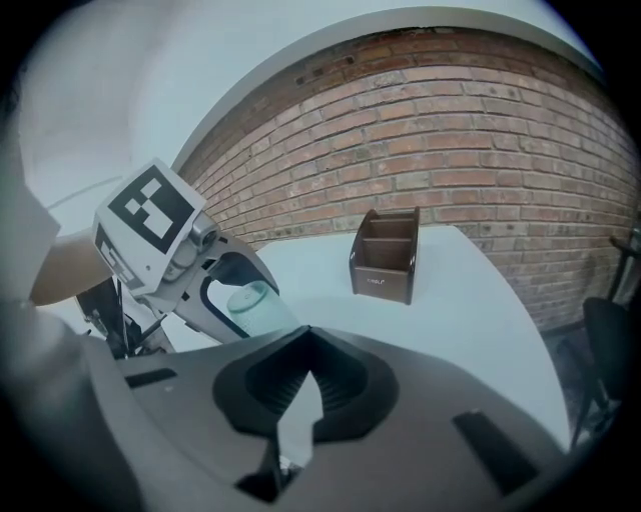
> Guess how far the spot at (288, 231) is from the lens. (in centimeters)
That's 70.5 cm.
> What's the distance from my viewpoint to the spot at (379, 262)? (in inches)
10.2 in.
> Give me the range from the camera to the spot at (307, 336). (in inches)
4.0 in, roughly.
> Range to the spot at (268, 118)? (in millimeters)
479 mm or so.
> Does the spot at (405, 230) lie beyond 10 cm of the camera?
yep
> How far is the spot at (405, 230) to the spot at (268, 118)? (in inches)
It comes to 26.2 in.
